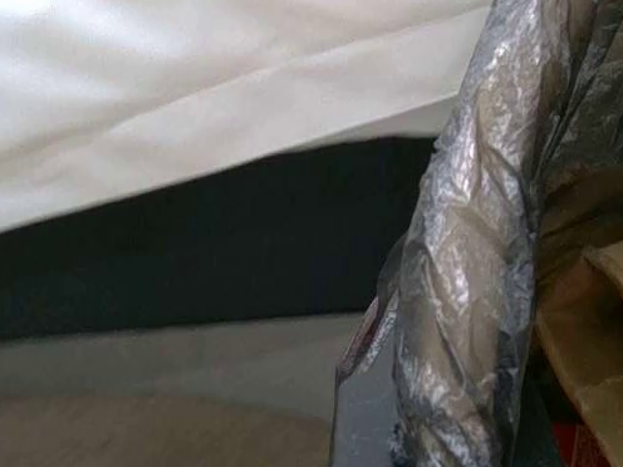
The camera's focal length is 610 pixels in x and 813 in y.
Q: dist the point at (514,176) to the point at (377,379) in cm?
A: Approx. 4.1 cm
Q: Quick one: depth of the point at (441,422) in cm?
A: Approx. 9.4 cm
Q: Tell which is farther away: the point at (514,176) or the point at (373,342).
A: The point at (373,342)
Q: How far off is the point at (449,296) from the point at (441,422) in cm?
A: Approx. 1.5 cm
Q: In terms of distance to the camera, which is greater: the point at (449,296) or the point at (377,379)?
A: The point at (377,379)
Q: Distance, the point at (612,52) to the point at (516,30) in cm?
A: Approx. 3.3 cm
